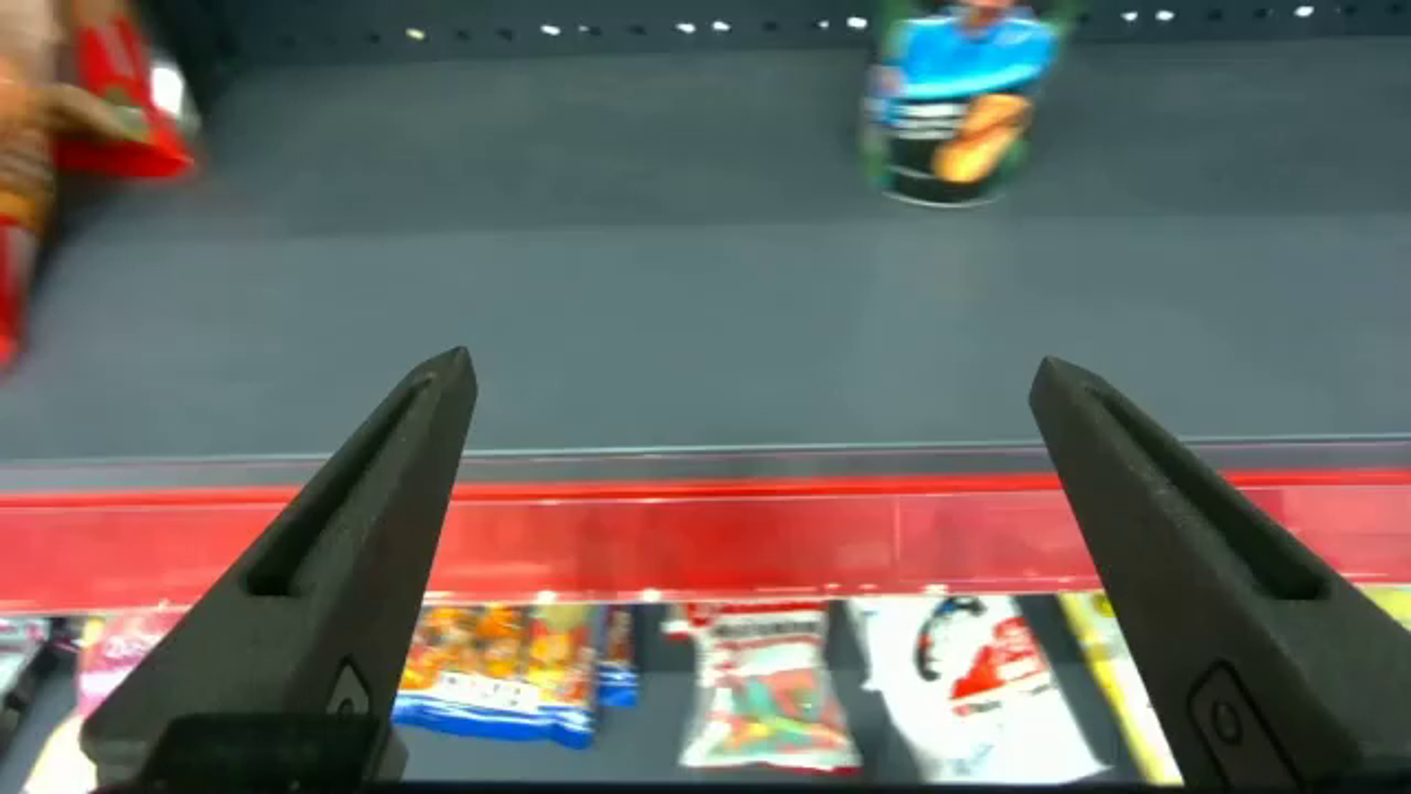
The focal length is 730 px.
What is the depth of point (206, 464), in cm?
18.7
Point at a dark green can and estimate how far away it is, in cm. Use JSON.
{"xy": [957, 100], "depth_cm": 23.7}
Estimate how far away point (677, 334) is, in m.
0.217
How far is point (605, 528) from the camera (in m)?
0.187
